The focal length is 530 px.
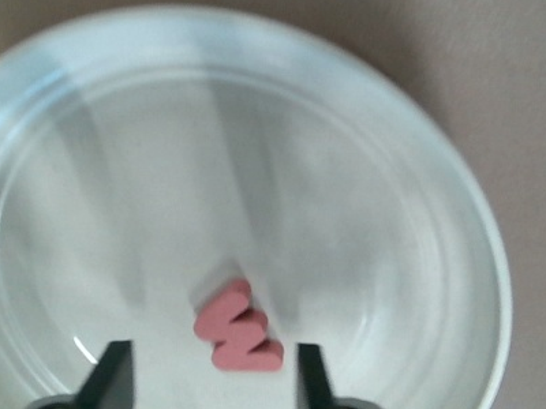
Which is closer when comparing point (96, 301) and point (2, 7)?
point (2, 7)

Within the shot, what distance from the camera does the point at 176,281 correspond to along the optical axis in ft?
0.62

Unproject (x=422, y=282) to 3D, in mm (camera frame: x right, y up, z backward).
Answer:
(49, -26, -178)

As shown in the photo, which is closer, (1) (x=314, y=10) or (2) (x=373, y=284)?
(1) (x=314, y=10)

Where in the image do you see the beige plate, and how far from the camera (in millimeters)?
[85, 205], 180 millimeters

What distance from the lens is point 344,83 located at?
5.61 inches

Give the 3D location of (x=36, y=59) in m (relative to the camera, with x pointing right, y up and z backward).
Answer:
(-0.067, 0.041, -0.144)

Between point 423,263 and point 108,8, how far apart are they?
0.425 ft

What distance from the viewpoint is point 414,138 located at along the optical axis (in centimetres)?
14.6

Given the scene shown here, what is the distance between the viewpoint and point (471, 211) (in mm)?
150

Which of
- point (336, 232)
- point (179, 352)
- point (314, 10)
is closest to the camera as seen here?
point (314, 10)

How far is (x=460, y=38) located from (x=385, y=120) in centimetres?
3.6

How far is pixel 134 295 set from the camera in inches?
7.60

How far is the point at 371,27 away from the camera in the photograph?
0.512ft

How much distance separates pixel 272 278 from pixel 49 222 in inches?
3.17

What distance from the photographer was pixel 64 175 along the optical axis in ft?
0.58

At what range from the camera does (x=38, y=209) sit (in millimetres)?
181

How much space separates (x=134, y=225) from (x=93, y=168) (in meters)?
0.02
